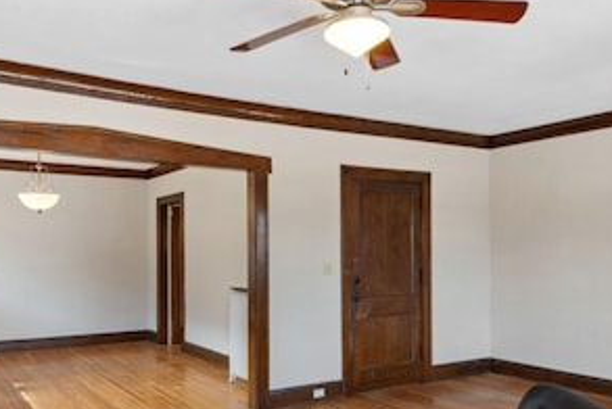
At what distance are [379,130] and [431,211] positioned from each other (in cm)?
105

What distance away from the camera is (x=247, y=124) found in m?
5.04

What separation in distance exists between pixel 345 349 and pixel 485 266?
2.08 meters

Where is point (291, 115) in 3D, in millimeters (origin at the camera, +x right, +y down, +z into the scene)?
(-146, -761, 5225)

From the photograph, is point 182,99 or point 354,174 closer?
point 182,99

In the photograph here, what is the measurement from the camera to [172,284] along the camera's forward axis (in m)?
7.85

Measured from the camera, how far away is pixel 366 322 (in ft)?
18.6

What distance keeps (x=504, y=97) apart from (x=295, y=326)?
2.62 meters

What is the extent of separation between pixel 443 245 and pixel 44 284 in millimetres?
5214

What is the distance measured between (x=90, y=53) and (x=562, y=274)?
4.74 meters

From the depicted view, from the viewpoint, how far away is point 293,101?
5010 mm

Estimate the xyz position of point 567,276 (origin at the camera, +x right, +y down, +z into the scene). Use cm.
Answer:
(253, 73, 581)

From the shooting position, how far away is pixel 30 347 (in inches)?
290

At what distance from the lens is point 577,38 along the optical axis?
3.65 metres

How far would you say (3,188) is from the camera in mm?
7426

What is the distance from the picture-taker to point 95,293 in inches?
314

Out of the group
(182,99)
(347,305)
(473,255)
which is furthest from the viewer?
(473,255)

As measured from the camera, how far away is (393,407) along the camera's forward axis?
5000mm

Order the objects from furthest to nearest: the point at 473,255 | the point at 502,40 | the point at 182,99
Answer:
the point at 473,255
the point at 182,99
the point at 502,40

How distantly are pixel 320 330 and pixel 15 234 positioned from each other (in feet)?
15.1

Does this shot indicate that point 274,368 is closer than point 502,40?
No

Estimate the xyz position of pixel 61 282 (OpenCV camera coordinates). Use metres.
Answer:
(-3.37, 1.09, 7.73)
